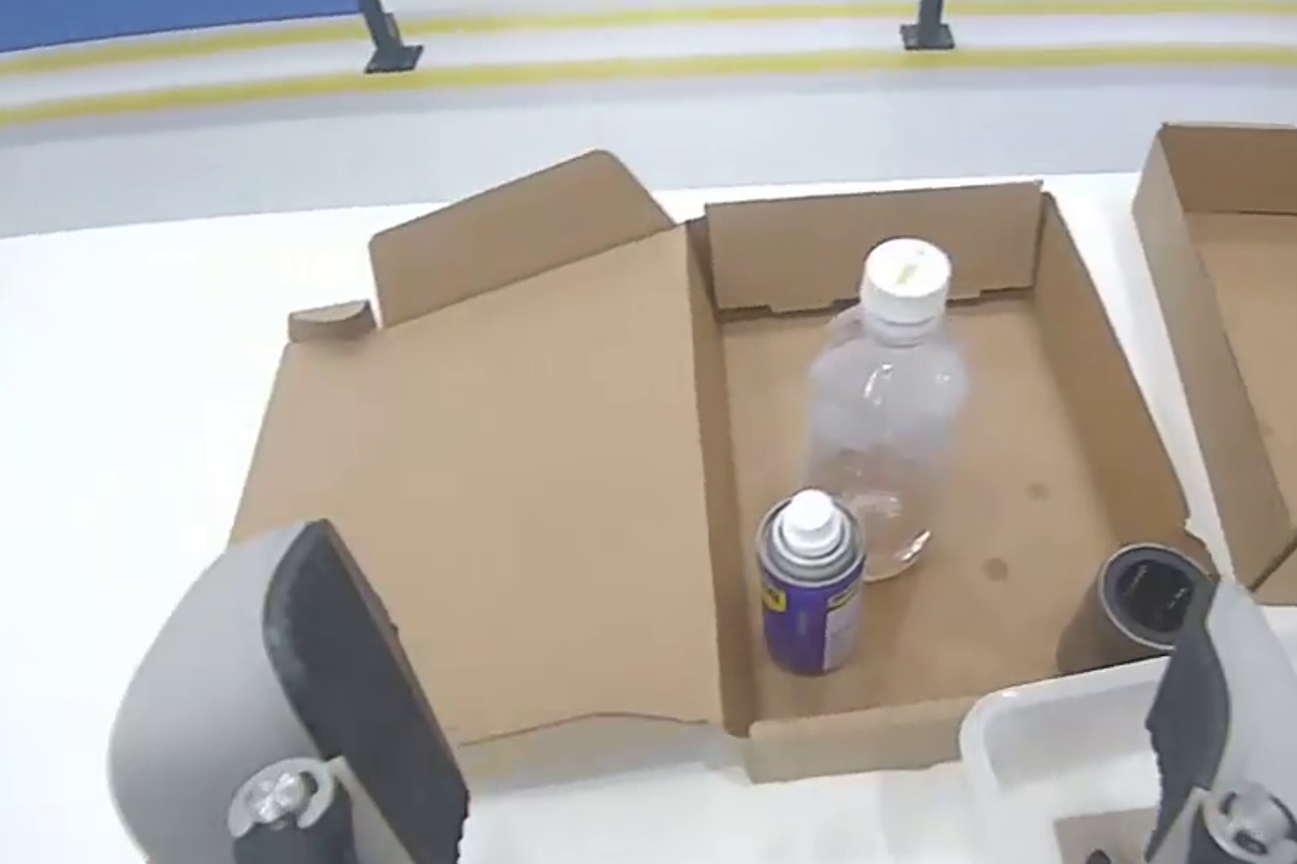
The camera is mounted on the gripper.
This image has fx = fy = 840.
Side to side, the width of the blue-labelled spray can is about 4.1 cm.
As far as I can tell, the black cylinder is 35.4 cm from the camera.
